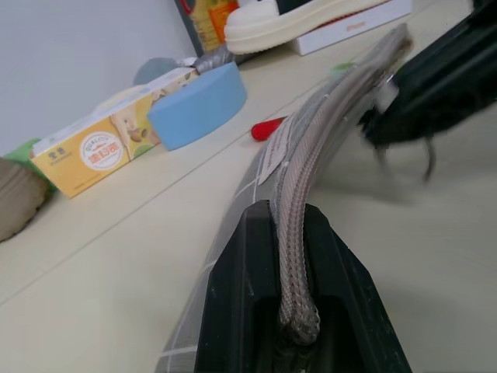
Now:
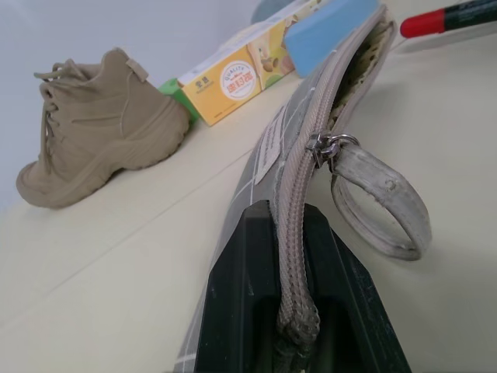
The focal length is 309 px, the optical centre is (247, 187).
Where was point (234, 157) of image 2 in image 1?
[81, 244]
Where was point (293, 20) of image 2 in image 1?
[161, 94]
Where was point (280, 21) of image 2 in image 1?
[148, 93]
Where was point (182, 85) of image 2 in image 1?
[32, 156]
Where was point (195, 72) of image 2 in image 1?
[51, 140]
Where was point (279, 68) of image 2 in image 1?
[148, 139]
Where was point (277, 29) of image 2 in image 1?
[144, 101]
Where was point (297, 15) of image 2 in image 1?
[165, 89]
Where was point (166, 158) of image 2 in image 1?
[11, 238]
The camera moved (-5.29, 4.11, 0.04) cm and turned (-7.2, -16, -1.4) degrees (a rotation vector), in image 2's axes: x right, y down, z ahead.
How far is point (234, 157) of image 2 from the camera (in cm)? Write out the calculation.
In image 1: (81, 244)
Lens distortion: small
Corrected for the turn = (81, 244) rotated by (7.2, 16, 1.4) degrees = (181, 198)
Parallax in x = 181 - 234 = -53 px
Pixels from centre = 181 - 247 = -66 px
Depth = (focal length * move right - pixels from centre * move ahead) / parallax = (309 * (-5.29) - (-66) * 0.04) / (-53) = (-1634.61 - (-2.64)) / (-53) = -1631.97 / (-53) = 30.8 cm
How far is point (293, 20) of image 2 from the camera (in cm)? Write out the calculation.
In image 1: (161, 94)
Lens distortion: small
Corrected for the turn = (161, 94) rotated by (7.2, 16, 1.4) degrees = (250, 53)
Parallax in x = 250 - 293 = -43 px
Pixels from centre = 250 - 247 = 3 px
Depth = (focal length * move right - pixels from centre * move ahead) / parallax = (309 * (-5.29) - 3 * 0.04) / (-43) = (-1634.61 - 0.12) / (-43) = -1634.73 / (-43) = 38.0 cm
